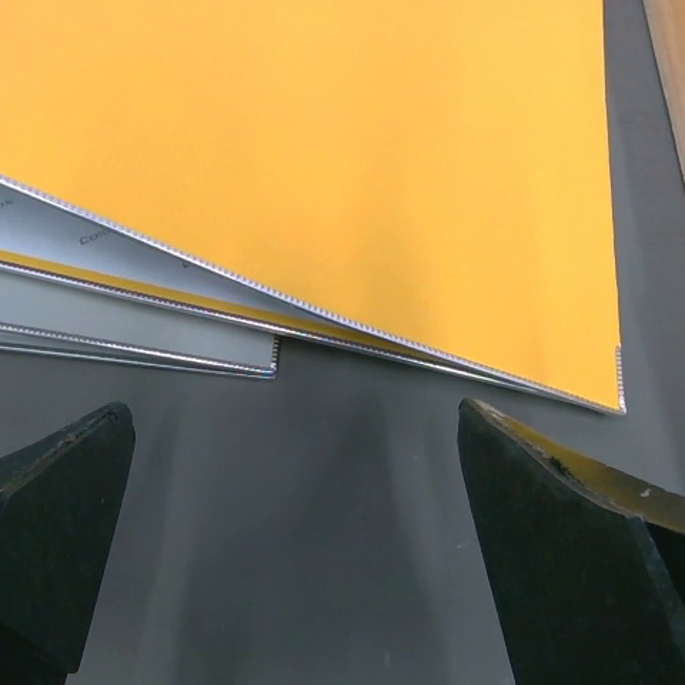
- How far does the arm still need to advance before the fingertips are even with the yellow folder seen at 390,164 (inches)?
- 3.7 in
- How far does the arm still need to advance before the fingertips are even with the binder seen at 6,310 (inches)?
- 2.2 in
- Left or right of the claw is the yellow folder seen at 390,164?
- right
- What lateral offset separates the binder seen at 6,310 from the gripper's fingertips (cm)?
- left by 10.4 cm
